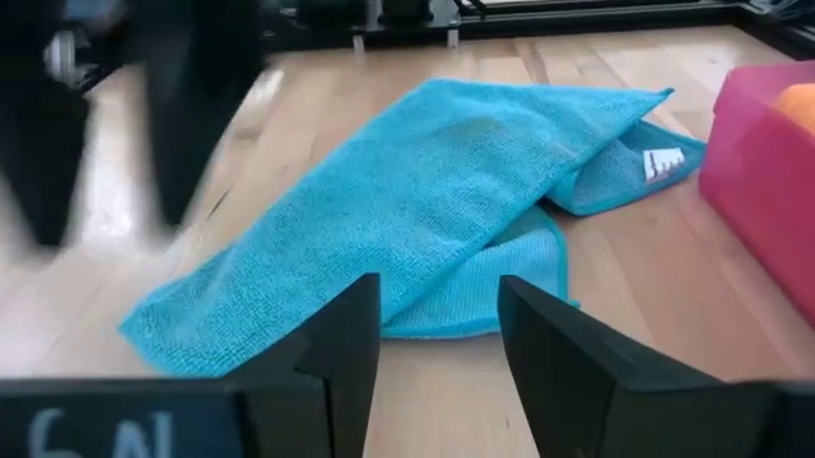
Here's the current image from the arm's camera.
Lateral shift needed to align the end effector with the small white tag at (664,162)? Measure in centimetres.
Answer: 15.0 cm right
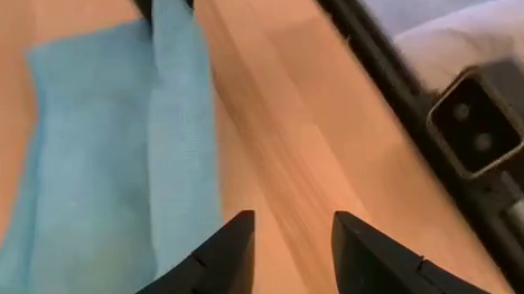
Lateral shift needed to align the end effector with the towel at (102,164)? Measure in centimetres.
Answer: 9.9 cm left
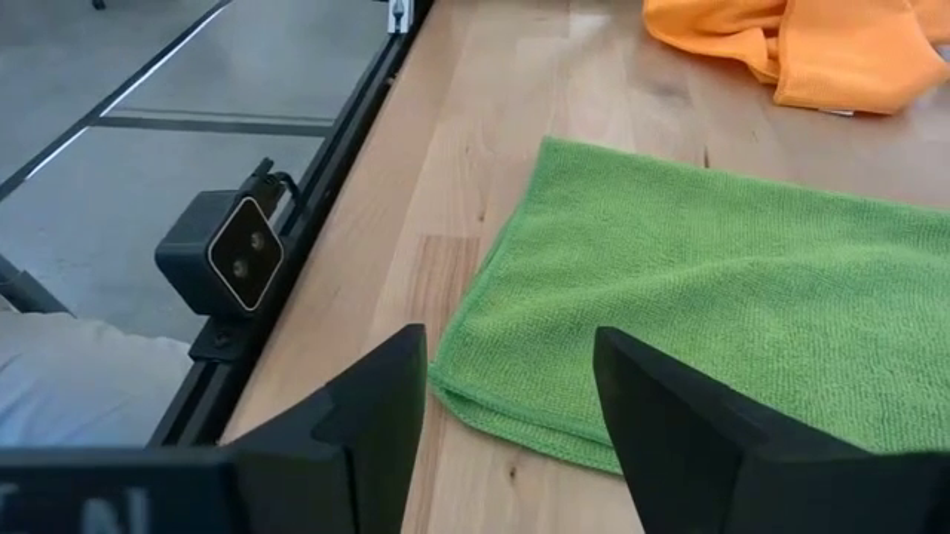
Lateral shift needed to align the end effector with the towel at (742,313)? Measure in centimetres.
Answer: 11.4 cm right
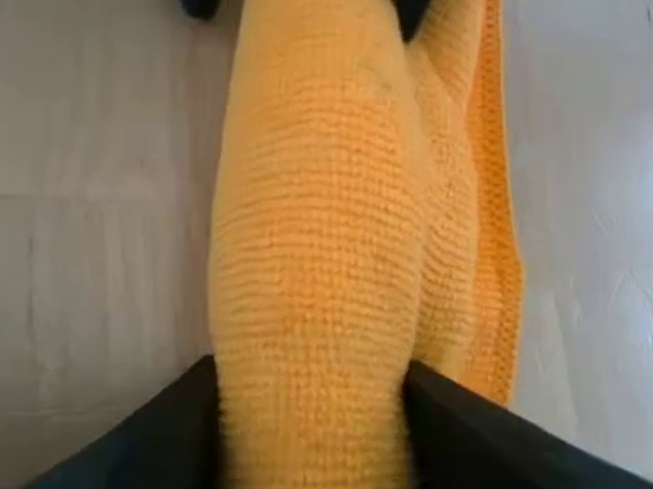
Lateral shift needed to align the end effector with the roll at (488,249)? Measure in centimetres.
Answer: 4.2 cm right
